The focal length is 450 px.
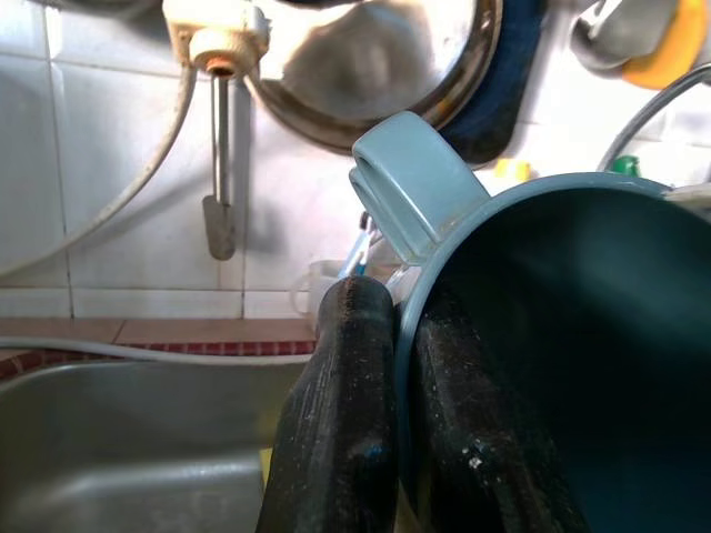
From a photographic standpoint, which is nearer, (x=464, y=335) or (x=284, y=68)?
(x=464, y=335)

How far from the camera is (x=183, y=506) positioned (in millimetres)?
459

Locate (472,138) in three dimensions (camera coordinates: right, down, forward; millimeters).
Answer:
(129, -143, 505)

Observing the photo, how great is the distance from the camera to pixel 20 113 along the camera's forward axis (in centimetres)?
42.4

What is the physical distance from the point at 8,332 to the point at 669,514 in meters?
0.549

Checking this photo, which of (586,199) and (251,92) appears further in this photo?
(251,92)

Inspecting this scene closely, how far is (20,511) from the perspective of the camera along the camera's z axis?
15.82 inches

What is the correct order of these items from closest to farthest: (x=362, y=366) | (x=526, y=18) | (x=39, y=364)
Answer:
(x=362, y=366) → (x=39, y=364) → (x=526, y=18)

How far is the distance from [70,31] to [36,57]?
0.040 metres

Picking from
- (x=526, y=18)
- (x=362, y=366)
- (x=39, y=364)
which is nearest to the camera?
(x=362, y=366)

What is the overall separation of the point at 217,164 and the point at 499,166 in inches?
12.30

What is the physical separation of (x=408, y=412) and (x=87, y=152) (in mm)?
495

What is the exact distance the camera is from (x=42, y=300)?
478 mm

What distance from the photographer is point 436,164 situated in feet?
0.282

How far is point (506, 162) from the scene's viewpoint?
0.507m

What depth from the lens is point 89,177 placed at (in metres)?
0.454

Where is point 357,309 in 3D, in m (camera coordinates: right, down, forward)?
(0.000, 0.007, 0.068)

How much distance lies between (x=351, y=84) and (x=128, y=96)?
0.733 ft

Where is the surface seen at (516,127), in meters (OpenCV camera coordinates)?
(0.199, -0.174, 0.563)

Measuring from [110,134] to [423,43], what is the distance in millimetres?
322

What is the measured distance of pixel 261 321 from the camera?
1.781 feet

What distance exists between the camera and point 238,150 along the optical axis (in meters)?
0.483

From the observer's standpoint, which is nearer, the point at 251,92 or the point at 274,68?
the point at 274,68
